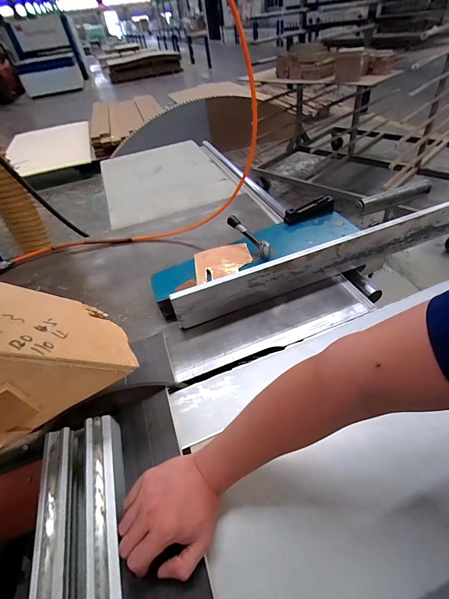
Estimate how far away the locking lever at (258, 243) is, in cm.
66.6
